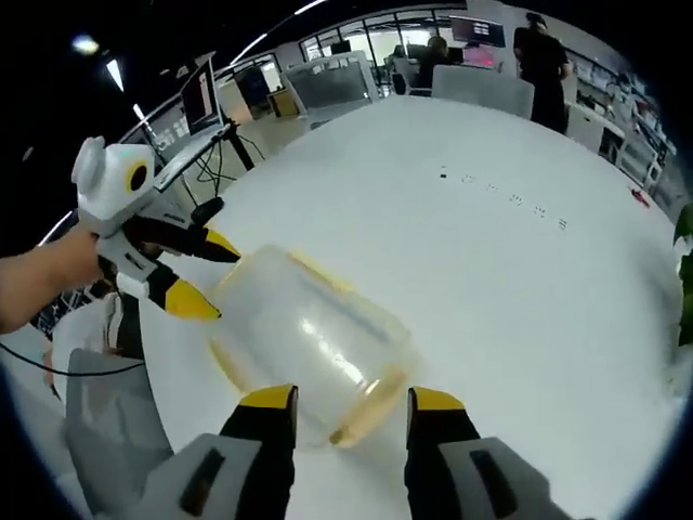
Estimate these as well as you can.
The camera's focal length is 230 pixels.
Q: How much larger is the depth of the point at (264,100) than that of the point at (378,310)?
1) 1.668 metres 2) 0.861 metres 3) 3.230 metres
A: 3)
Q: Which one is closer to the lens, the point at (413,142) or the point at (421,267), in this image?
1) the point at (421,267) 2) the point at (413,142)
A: 1)
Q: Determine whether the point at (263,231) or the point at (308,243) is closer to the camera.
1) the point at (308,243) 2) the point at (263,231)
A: 1)
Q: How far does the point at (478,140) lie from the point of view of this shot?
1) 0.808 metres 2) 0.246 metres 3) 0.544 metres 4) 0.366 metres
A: 4)
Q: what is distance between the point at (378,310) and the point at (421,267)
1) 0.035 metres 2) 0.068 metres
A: 2)
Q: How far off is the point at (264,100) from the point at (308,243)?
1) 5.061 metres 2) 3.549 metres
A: 1)
